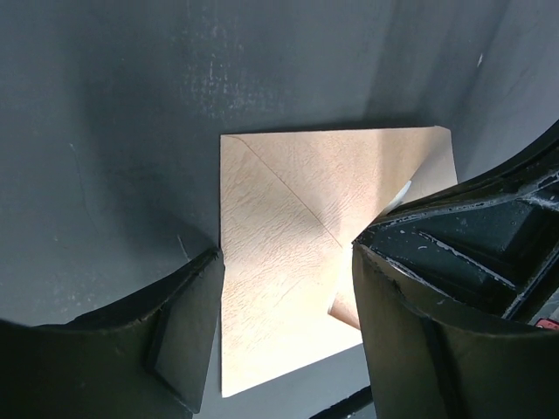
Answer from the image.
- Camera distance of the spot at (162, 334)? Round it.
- 8 cm or so.
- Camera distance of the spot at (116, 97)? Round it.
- 10 cm or so.
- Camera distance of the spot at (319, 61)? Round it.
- 13 cm or so.
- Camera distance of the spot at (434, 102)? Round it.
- 18 cm or so.
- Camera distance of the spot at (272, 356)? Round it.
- 21 cm or so.
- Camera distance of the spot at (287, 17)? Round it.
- 12 cm or so.
